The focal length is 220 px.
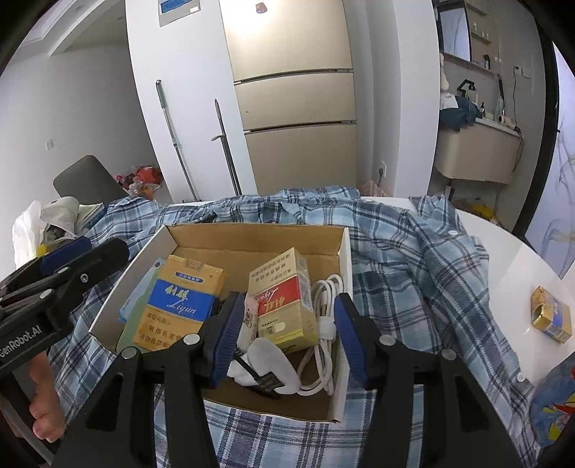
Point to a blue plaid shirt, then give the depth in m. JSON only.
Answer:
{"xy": [413, 258], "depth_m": 0.199}

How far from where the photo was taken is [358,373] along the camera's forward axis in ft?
0.223

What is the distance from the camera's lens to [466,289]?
14.0 cm

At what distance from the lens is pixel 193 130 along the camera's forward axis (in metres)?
1.372

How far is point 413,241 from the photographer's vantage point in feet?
0.686

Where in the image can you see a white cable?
[324, 324]

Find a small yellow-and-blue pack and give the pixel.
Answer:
(551,319)

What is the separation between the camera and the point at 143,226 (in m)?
0.357

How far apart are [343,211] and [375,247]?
62 mm

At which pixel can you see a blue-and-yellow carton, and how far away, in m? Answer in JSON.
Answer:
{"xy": [179, 298], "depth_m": 0.154}

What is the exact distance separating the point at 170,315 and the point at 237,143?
1.521 m

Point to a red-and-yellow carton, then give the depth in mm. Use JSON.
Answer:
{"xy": [284, 302], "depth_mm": 164}

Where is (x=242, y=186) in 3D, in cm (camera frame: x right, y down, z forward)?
(-34.7, -41.8, 166.3)

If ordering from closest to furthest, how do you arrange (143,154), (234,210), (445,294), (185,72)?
(445,294)
(234,210)
(185,72)
(143,154)

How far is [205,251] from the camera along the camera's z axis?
0.917 ft

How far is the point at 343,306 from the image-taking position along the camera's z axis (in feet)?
0.335

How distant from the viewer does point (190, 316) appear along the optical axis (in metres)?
0.147

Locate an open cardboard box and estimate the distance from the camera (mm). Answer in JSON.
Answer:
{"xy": [252, 238], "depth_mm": 257}

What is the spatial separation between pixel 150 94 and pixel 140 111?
1.824 m

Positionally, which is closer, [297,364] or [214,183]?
[297,364]

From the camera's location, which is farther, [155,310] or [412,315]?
[412,315]

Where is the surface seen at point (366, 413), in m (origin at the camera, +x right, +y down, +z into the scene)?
(0.060, 0.130, 0.121)

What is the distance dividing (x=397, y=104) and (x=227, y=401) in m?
1.262
